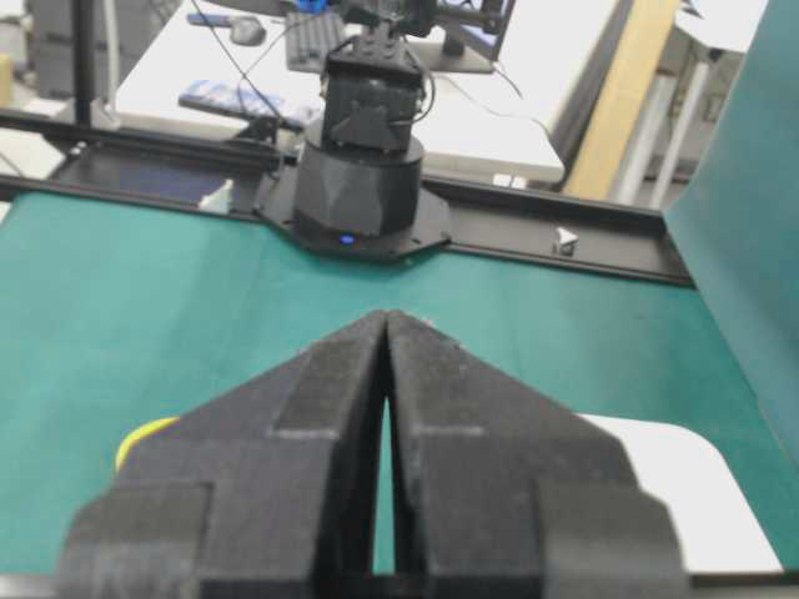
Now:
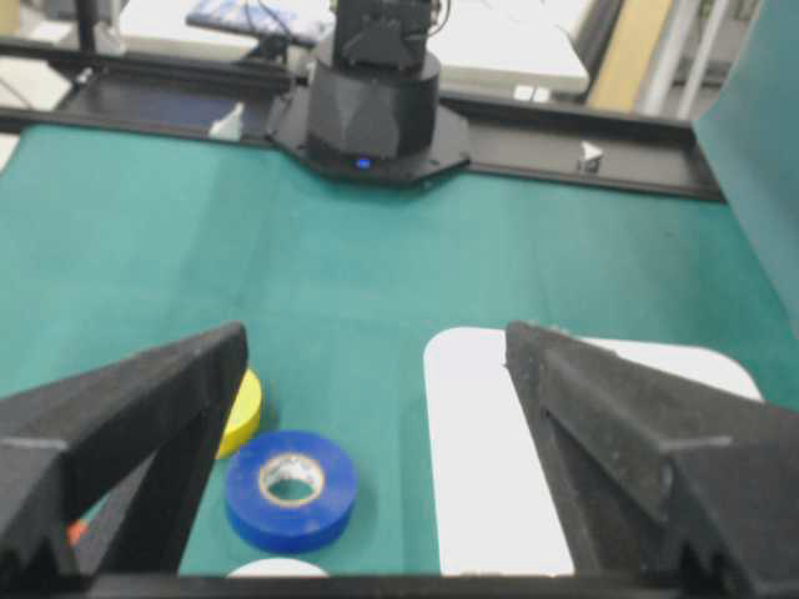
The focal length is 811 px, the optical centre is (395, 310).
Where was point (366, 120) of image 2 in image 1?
[351, 198]
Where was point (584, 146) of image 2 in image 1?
[560, 231]
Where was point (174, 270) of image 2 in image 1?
[159, 335]
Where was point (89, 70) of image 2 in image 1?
[82, 143]
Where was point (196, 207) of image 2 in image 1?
[183, 276]
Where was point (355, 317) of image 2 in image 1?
hidden
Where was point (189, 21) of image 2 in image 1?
[181, 102]
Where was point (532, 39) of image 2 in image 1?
[511, 130]
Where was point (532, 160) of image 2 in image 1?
[510, 242]
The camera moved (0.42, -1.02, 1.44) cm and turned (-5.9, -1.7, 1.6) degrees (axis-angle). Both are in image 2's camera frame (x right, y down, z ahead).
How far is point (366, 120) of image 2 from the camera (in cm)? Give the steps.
Match in image 1: (351, 198)
Lens distortion: small
Without the rotation = (351, 198) rotated by (5.9, 1.7, -1.6) degrees = (370, 113)
Disparity in y = 113 − 120 = -7 px, too small to triangulate
Depth by eye ≈ 72.0 cm
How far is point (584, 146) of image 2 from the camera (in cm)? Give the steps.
Match in image 1: (560, 231)
Lens distortion: small
Without the rotation = (560, 231) rotated by (5.9, 1.7, -1.6) degrees = (585, 140)
Disparity in y = 140 − 146 = -6 px, too small to triangulate
Depth by eye ≈ 81.9 cm
